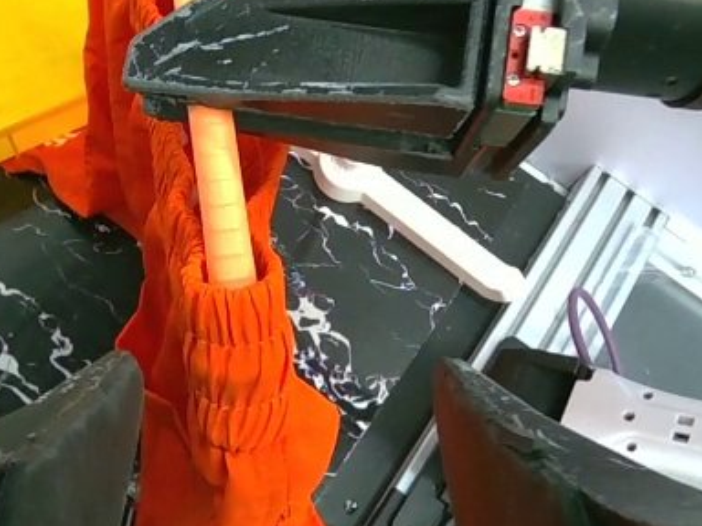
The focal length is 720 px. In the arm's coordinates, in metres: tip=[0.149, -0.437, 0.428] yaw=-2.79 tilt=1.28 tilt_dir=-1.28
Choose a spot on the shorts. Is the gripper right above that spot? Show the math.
Shorts: pixel (234, 453)
Spot straight below the gripper: (271, 399)
Gap right in the picture ≈ -0.007 m
Gap up in the picture ≈ -0.012 m
Picture right, in the arm's axes = (cos(yaw), sin(yaw)) = (cos(-2.79), sin(-2.79)) = (-0.939, -0.344)
Picture up, in the arm's axes = (-sin(yaw), cos(yaw)) = (0.344, -0.939)
Move = gap right * picture right + gap up * picture up = -0.007 * (-0.939, -0.344) + (-0.012) * (0.344, -0.939) = (0.002, 0.014) m
Goal = tip + move = (0.149, -0.437) + (0.002, 0.014) = (0.151, -0.423) m
Length of the move = sqrt(0.002^2 + 0.014^2) = 0.014 m
Lined up (within 0.02 m)? 0.014 < 0.02, so yes
